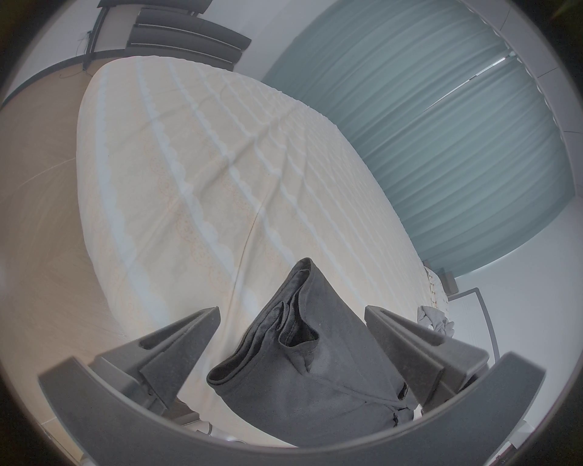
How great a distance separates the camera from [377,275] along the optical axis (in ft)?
1.183

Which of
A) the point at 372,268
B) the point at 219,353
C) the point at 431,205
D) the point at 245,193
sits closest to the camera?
the point at 219,353

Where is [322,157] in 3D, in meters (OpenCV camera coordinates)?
(0.099, -0.236, 0.458)

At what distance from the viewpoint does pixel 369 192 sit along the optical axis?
68.5 centimetres

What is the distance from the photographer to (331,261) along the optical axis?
259 millimetres

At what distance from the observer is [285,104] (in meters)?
0.510

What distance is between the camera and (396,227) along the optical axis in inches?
32.25

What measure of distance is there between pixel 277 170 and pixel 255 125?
13.0 centimetres

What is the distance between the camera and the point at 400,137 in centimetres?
110.3

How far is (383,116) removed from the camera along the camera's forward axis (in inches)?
43.33

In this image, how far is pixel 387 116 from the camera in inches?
42.48

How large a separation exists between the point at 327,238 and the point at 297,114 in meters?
0.554

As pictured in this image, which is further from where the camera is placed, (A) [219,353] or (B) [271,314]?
(B) [271,314]

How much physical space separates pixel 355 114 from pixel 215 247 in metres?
1.717

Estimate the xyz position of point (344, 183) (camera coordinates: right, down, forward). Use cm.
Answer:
(17.7, -16.3, 48.7)

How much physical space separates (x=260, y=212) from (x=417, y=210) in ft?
5.498

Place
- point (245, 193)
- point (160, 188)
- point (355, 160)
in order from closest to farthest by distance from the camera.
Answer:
point (160, 188), point (245, 193), point (355, 160)

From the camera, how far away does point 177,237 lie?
0.410 ft

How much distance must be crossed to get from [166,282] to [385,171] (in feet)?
5.513

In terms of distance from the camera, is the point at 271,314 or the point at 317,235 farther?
the point at 317,235

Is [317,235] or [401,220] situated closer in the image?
[317,235]

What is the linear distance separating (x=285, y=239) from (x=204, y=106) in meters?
0.281

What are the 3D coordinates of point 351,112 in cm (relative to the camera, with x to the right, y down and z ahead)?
(59.2, -115.8, 123.2)
